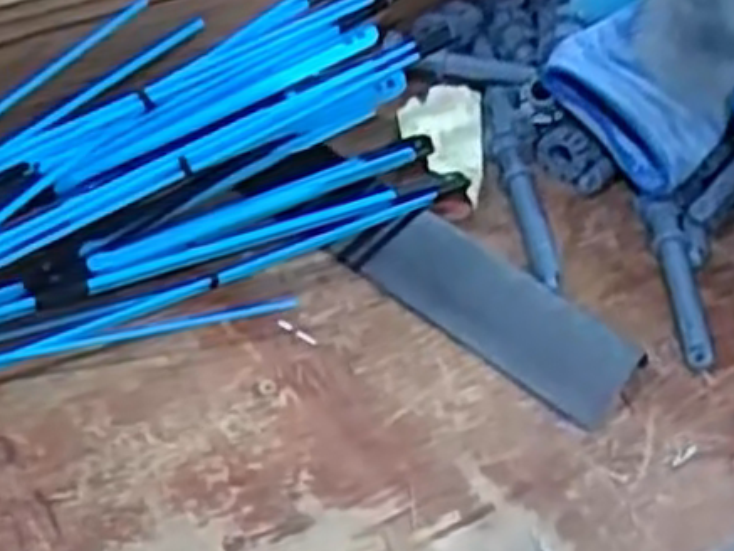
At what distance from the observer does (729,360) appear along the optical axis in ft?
1.626

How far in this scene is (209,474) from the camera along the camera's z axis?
0.398m

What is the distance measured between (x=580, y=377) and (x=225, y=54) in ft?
0.601

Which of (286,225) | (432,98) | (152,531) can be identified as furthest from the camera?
(432,98)

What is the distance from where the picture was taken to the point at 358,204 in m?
0.472

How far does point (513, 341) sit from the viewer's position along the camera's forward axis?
460mm

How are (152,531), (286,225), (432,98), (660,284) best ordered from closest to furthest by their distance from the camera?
(152,531)
(286,225)
(660,284)
(432,98)

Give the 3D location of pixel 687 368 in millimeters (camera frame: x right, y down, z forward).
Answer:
(127, 38, 485)

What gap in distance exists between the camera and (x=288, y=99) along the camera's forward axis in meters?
0.442

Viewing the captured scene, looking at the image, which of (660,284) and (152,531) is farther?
(660,284)

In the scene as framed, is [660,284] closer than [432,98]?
Yes

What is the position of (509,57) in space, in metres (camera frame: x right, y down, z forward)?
(0.072, -0.112, 0.616)

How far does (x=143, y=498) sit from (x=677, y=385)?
0.223m

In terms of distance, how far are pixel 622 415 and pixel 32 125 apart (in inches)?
9.82

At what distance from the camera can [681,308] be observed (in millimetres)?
502

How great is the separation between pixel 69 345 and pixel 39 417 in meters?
0.029

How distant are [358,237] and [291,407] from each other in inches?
3.52

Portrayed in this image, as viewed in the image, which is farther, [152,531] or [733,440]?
[733,440]

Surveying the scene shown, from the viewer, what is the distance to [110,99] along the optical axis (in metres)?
0.413

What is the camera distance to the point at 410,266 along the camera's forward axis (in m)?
0.480

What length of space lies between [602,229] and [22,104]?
0.270 metres

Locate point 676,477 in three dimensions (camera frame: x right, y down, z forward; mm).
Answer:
(113, 75, 443)

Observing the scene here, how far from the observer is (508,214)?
537 millimetres
